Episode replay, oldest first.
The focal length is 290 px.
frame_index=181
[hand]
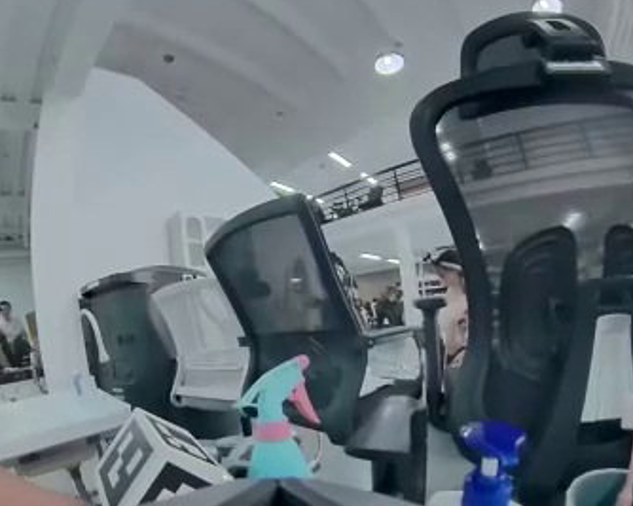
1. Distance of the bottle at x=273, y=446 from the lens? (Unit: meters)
0.204 metres
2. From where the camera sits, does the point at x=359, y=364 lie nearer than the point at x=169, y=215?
Yep
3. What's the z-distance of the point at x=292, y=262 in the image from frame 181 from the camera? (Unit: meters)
0.680 metres
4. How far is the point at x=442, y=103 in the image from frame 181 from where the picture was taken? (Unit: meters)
0.436 metres
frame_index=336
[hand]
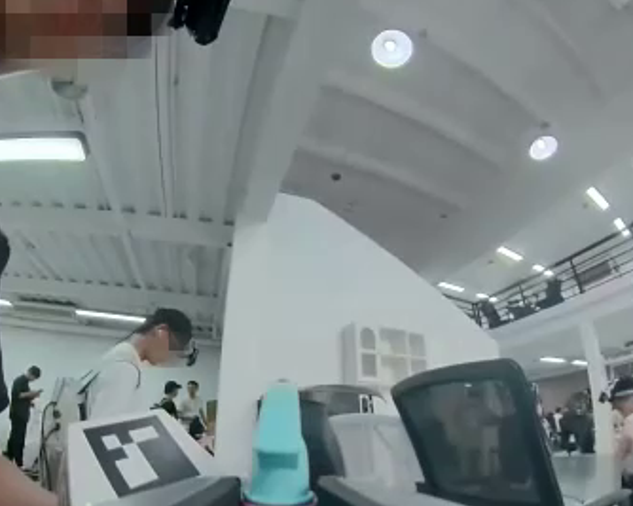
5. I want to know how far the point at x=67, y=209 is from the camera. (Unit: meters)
2.261 metres
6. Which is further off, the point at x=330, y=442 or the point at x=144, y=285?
The point at x=144, y=285
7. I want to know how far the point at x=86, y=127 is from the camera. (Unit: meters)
1.535 metres
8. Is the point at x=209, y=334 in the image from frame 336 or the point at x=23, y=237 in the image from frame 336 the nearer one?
The point at x=23, y=237 in the image from frame 336
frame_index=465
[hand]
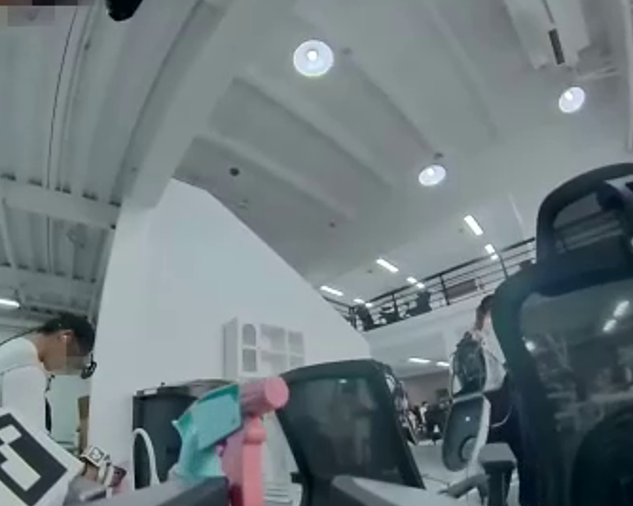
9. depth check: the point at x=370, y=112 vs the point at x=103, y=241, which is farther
The point at x=370, y=112
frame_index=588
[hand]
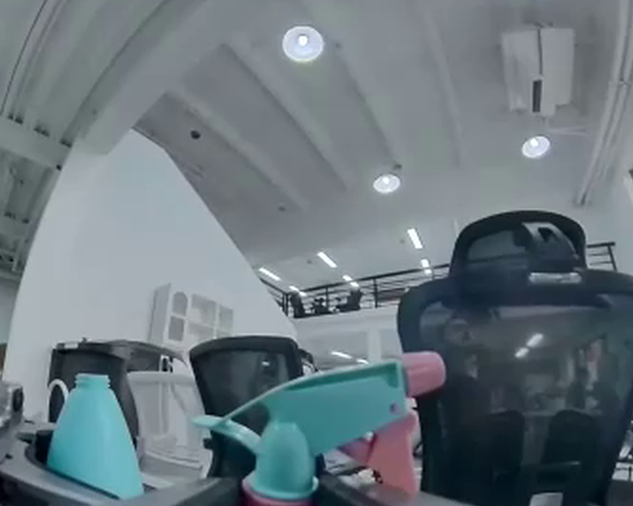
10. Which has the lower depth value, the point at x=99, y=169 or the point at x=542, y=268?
The point at x=542, y=268
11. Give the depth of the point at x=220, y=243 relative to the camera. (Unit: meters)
3.799 metres
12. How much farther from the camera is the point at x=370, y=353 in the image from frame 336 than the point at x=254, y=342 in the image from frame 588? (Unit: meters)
2.157 metres
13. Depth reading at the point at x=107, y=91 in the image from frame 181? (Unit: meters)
2.444 metres
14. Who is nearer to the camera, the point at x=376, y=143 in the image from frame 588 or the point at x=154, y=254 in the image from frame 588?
The point at x=154, y=254 in the image from frame 588
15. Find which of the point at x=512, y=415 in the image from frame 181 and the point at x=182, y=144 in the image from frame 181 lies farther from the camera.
The point at x=182, y=144 in the image from frame 181
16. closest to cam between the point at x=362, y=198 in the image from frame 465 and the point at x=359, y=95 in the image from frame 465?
The point at x=359, y=95 in the image from frame 465
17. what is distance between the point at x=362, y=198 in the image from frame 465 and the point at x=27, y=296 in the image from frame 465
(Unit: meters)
5.960 metres
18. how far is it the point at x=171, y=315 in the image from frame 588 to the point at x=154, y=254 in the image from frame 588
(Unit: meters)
0.688 metres
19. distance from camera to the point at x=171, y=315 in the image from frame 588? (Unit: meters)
2.603 metres
